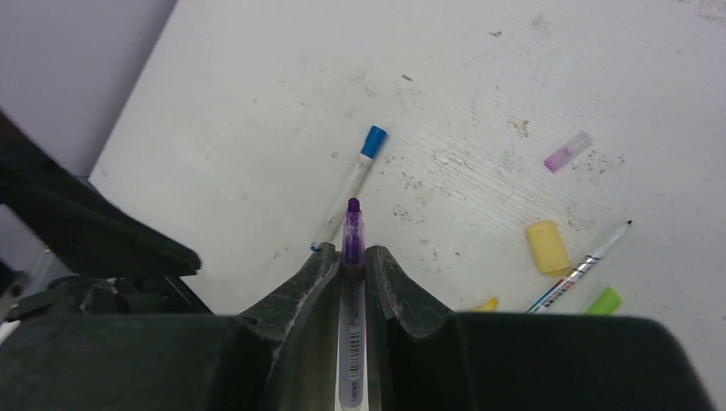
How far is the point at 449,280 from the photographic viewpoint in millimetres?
342

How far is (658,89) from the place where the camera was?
11.59 inches

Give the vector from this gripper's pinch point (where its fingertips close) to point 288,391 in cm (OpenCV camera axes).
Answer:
(-0.7, 0.9, -9.6)

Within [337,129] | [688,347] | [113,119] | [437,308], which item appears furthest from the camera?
[113,119]

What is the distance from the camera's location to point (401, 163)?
1.228ft

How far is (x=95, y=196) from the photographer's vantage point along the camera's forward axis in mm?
179

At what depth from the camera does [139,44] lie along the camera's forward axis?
554 millimetres

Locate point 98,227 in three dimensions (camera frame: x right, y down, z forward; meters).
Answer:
(-0.124, 0.011, 0.174)

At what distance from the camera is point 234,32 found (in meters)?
0.490

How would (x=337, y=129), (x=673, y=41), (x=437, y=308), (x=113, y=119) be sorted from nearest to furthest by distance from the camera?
(x=437, y=308)
(x=673, y=41)
(x=337, y=129)
(x=113, y=119)

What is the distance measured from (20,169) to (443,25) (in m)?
0.357

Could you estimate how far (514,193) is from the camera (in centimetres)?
32.8

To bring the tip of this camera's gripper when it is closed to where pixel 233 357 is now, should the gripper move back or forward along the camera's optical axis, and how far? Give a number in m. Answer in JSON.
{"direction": "back", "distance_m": 0.117}

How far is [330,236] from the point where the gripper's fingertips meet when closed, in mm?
247

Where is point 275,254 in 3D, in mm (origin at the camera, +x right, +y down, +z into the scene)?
(-96, 56, 422)

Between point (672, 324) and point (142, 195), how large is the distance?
1.988 feet

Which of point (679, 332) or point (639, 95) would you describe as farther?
point (639, 95)

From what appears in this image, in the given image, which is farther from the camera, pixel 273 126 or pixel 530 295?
pixel 273 126

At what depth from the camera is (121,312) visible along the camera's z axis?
1.240 feet

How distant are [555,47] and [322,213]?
27.3cm

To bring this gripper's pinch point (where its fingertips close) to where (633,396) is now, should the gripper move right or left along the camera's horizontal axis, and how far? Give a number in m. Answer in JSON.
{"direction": "right", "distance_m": 0.025}

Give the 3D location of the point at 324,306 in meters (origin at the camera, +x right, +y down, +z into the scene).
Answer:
(-0.008, 0.023, 0.086)

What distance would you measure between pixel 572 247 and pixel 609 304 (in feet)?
0.165

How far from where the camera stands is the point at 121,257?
188 mm

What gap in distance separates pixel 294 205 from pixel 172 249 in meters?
0.234

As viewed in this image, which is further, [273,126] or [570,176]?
[273,126]

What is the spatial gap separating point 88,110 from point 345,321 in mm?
596
